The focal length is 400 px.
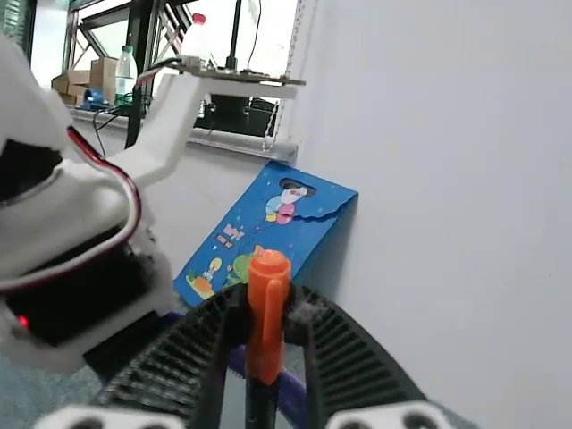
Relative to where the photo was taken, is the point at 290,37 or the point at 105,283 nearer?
the point at 105,283

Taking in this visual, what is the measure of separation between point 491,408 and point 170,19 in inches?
53.42

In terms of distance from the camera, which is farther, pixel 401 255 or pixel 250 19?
pixel 250 19

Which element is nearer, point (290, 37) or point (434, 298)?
point (434, 298)

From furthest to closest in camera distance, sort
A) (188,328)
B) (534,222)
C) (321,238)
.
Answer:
(321,238) → (534,222) → (188,328)

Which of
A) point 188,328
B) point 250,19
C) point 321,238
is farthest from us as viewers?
point 250,19

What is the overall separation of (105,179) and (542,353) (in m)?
0.44

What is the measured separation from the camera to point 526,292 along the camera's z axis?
0.41 meters

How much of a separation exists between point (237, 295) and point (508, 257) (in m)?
0.39

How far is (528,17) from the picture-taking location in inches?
16.61

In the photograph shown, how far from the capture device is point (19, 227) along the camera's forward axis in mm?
104

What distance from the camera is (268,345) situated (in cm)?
12.1

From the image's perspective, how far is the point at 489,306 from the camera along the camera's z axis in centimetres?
43.7

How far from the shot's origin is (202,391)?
8.2cm

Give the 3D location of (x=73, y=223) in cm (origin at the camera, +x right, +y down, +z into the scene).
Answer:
(-5.8, 0.2, 10.7)

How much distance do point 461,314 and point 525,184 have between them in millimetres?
157

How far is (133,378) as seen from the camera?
0.08 meters

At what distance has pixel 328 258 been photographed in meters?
0.59

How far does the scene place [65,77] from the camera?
1461 millimetres

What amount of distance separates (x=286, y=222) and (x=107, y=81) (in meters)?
0.97

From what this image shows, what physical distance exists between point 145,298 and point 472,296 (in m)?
0.42

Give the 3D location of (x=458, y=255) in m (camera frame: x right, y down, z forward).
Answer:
(0.186, 0.046, 0.460)

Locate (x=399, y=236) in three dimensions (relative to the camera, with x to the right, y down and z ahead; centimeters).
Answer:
(13.2, 2.7, 51.2)
